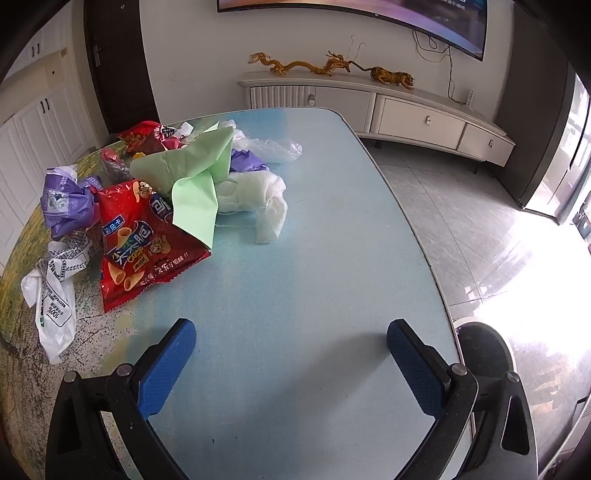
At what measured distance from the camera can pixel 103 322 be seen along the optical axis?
0.104 metres

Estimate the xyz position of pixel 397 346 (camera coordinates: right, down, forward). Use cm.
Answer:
(4.7, 4.0, 8.8)

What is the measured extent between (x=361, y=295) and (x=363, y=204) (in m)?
0.074

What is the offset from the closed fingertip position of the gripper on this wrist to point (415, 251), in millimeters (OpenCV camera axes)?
(79, -40, 3)

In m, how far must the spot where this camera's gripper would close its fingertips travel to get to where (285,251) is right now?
0.040

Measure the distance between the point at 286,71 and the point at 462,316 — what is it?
1.253m

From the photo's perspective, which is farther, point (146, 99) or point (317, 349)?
point (146, 99)

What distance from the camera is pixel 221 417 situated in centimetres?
7.9

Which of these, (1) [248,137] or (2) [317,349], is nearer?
(2) [317,349]

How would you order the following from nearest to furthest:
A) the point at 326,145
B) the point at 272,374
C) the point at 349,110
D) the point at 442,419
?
the point at 442,419
the point at 272,374
the point at 326,145
the point at 349,110

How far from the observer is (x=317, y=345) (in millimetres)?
100

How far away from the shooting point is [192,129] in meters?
0.252

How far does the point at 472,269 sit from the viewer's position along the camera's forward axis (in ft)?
2.211

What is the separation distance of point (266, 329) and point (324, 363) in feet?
0.104

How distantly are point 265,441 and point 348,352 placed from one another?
0.186 feet

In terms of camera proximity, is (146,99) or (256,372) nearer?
(256,372)

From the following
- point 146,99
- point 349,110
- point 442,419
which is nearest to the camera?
point 442,419

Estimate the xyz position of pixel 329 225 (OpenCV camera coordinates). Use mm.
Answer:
(24, -21, 144)

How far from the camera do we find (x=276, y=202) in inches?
5.54

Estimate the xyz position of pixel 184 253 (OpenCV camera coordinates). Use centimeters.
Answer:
(-6.6, -0.2, 12.9)

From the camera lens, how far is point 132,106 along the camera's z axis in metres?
1.357

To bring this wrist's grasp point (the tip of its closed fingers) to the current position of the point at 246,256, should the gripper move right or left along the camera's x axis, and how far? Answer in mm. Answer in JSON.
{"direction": "left", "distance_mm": 28}

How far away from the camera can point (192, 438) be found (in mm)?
71

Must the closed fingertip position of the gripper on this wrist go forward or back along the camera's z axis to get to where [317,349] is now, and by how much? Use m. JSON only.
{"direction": "back", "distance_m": 0.030}

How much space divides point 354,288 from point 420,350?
5.2 cm

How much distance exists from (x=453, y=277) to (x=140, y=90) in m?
2.536

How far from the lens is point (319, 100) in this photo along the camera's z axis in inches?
33.54
